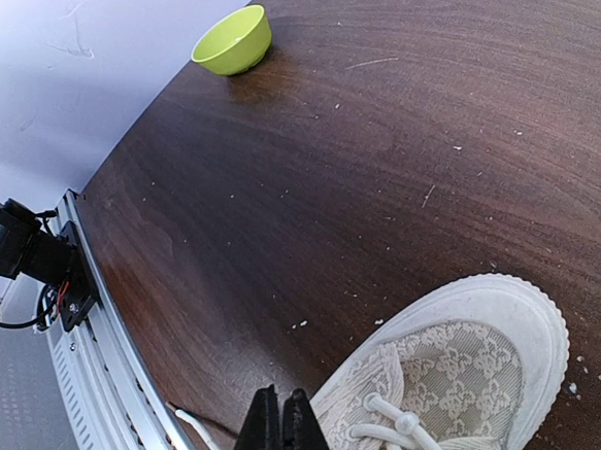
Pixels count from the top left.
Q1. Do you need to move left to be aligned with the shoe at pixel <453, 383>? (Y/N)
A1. N.

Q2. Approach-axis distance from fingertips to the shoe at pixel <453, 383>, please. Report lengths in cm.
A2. That'd be 2.6cm.

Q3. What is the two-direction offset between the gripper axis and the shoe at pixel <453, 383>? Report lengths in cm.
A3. Shift 7.6cm right and 3.2cm down.

